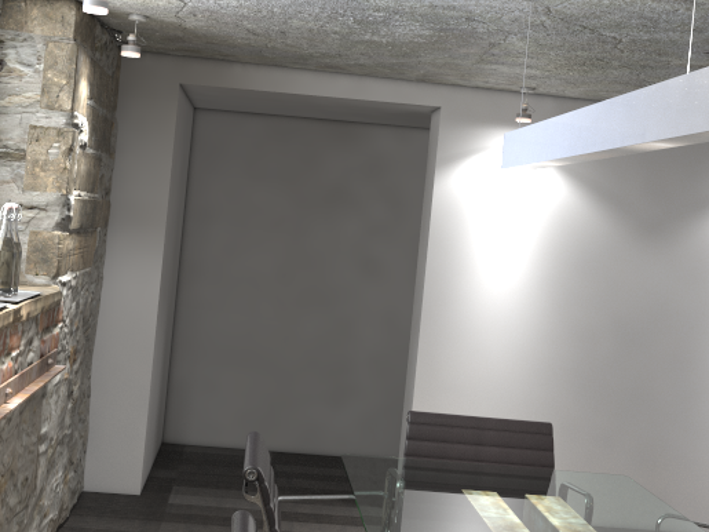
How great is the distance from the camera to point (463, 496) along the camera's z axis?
10.9ft

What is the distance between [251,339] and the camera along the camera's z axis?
7387 mm

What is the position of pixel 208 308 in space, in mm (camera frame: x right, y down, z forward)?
(-875, 250, 7358)

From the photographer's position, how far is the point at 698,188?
6.17 m

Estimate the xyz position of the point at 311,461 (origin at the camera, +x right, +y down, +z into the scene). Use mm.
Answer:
(-250, 1146, 7242)

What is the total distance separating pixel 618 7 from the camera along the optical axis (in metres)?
3.69

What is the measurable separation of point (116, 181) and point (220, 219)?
1.46m

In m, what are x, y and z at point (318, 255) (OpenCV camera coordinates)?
(-0.22, -0.06, 7.39)

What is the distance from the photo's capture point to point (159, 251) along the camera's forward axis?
19.6 ft

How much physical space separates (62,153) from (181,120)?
175 centimetres

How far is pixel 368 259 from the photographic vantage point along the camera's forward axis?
24.3 feet

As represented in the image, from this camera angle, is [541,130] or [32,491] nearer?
[541,130]

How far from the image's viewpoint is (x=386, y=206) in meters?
7.41

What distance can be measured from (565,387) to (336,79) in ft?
6.31

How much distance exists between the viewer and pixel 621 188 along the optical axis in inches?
241

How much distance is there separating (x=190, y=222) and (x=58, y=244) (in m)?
2.75

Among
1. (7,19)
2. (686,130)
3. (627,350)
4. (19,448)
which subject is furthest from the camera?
(627,350)

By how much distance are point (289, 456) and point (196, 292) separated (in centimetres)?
112

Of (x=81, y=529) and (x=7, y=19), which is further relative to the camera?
(x=81, y=529)

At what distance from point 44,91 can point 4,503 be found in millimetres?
1513

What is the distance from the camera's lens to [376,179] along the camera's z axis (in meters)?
7.41

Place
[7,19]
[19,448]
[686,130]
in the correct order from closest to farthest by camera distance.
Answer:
[686,130] < [19,448] < [7,19]

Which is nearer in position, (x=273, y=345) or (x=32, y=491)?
(x=32, y=491)
